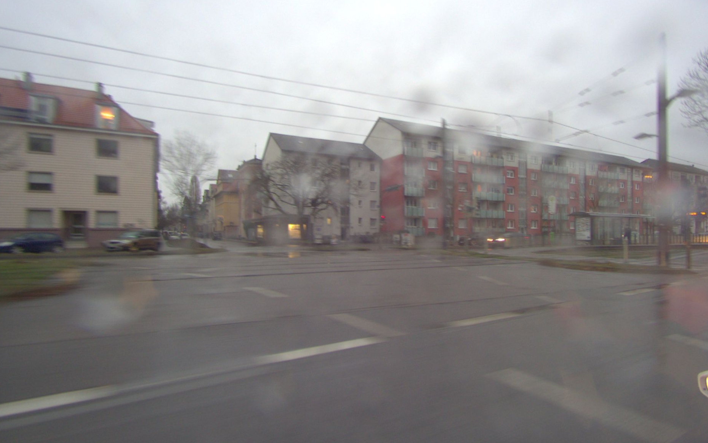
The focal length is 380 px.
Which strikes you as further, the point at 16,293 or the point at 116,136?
the point at 116,136

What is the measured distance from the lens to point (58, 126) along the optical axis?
103 feet

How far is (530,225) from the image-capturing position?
6300 centimetres

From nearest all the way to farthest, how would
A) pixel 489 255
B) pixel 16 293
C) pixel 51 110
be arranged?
pixel 16 293 → pixel 51 110 → pixel 489 255

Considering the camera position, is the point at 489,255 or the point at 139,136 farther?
the point at 139,136

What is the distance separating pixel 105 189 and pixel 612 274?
1460 inches

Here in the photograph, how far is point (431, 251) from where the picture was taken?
835 inches

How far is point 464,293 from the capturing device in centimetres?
806

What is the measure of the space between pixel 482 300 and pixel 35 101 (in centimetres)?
977

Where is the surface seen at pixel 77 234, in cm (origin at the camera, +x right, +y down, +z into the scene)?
(-2475, 116, 3347)

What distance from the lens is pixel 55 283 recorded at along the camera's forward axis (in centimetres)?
779

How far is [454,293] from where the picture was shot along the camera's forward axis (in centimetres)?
824

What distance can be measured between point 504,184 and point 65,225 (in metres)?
56.8

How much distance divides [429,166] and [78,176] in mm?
40654

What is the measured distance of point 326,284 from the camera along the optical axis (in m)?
8.92

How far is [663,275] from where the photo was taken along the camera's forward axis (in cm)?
1175

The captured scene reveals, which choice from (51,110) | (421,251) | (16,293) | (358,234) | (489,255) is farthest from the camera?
(358,234)

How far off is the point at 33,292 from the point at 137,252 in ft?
58.8

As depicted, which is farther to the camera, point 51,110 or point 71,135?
point 71,135

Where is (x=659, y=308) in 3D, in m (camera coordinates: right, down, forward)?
(5.64, 1.54, 6.93)

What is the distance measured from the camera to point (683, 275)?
1175cm

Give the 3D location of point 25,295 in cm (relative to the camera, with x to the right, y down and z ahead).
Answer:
(-605, 131, 688)

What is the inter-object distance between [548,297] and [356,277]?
14.9 feet
